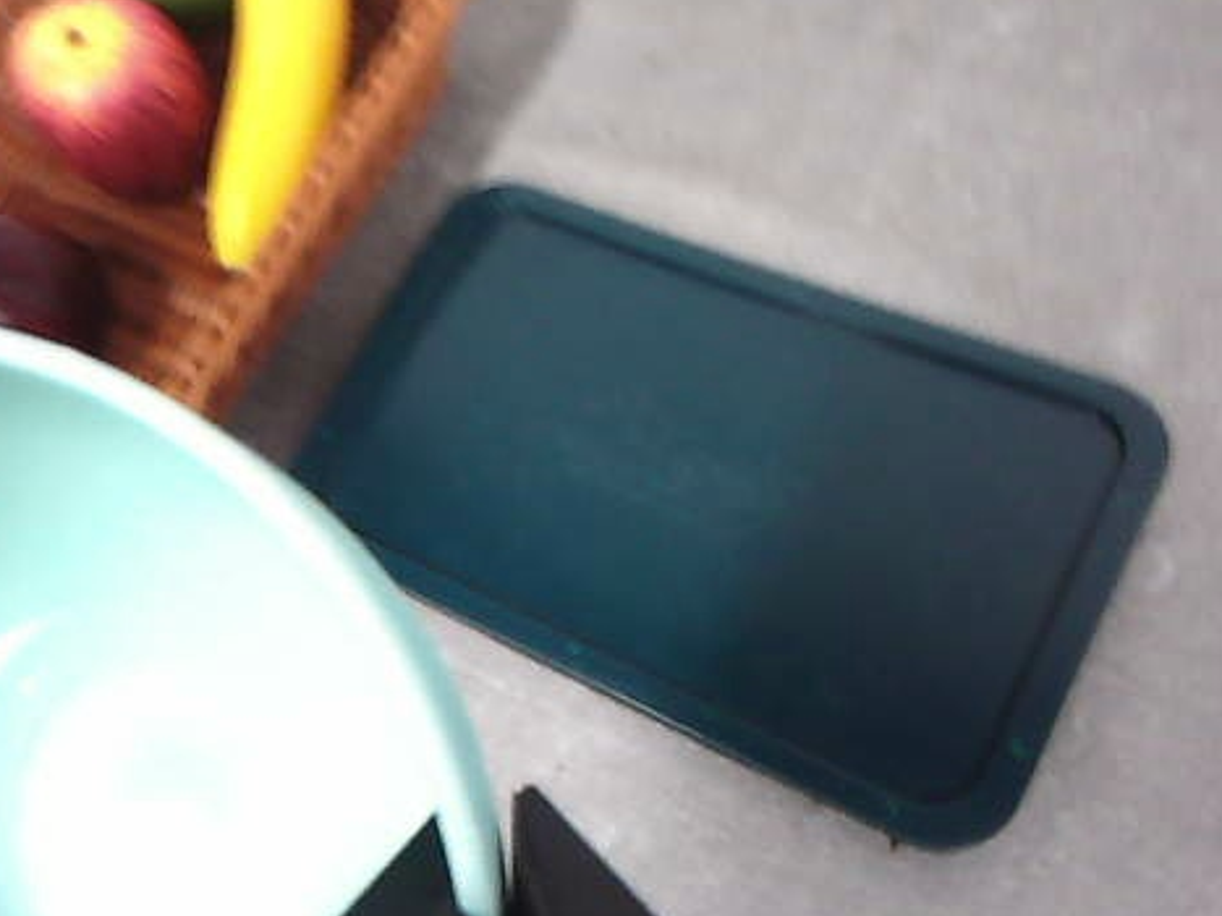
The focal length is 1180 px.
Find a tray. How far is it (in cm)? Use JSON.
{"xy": [757, 501], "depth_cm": 39.6}
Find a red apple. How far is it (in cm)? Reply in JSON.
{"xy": [108, 92], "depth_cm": 43.5}
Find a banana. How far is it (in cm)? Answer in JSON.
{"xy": [281, 66], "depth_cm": 42.8}
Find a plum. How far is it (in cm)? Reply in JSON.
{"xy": [19, 276], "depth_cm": 42.2}
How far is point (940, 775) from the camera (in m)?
0.353
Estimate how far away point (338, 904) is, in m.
0.146
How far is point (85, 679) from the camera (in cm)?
15.9
